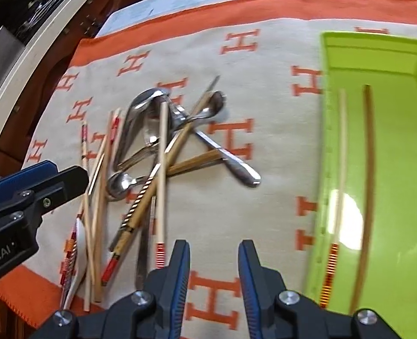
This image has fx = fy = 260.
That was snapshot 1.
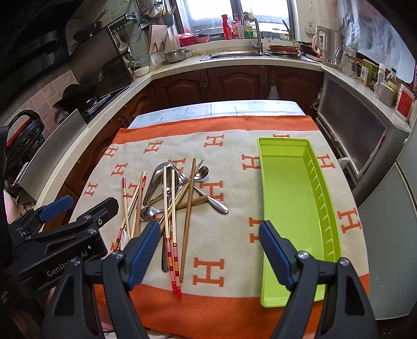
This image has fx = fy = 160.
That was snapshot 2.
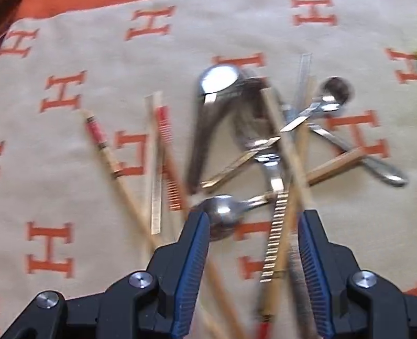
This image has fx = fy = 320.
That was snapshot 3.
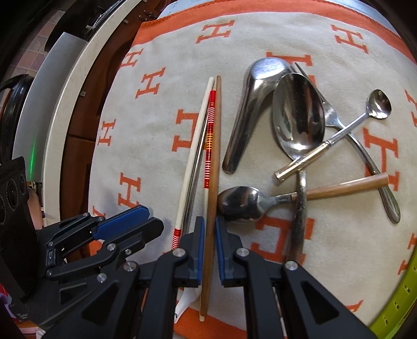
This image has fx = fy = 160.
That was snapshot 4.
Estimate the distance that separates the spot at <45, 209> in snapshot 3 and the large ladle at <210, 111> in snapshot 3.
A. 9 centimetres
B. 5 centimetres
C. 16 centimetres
C
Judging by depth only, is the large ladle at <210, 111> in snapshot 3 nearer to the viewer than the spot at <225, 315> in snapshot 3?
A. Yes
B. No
B
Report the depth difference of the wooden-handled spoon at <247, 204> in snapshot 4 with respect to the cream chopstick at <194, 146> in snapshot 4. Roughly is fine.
-3 centimetres.
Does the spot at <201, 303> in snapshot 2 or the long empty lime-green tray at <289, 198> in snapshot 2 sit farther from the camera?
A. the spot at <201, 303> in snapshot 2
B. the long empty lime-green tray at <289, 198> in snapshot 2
B
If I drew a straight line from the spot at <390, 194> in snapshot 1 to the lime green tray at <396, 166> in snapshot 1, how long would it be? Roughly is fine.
3 centimetres.
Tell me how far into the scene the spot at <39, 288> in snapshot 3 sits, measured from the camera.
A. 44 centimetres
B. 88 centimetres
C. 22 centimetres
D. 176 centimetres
C
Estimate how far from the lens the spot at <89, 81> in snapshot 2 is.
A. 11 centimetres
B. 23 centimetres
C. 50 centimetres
C
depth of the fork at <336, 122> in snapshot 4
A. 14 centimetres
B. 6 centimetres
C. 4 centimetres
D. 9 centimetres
D
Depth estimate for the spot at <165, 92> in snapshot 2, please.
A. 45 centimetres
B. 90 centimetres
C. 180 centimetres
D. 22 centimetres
B
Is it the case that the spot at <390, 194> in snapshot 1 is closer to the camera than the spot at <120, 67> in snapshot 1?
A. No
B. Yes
B
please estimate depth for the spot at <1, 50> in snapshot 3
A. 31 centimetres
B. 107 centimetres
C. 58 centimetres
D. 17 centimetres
A
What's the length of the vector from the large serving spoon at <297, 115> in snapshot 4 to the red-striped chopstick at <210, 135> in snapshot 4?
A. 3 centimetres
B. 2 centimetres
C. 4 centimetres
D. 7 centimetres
D
